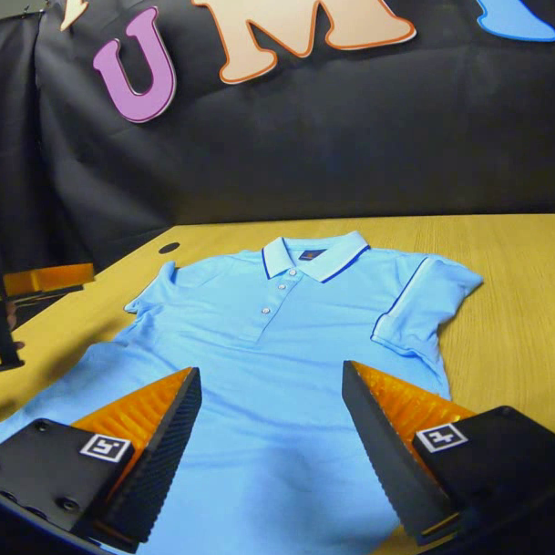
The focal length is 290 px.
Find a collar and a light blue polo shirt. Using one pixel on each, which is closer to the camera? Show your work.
Collar: pixel (343, 247), depth ~ 44.4 cm
Light blue polo shirt: pixel (262, 315), depth ~ 34.7 cm
Comparison: 34.7 < 44.4
Closer: light blue polo shirt
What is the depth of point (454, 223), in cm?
43.2
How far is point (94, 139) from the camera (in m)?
0.65
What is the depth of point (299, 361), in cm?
26.2
